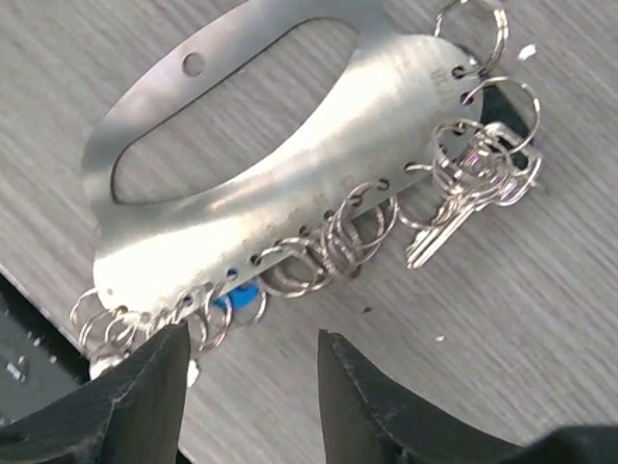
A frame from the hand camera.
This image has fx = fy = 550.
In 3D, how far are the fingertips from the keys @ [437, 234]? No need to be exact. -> 8 centimetres.
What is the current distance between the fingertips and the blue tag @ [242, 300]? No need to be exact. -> 6 centimetres.
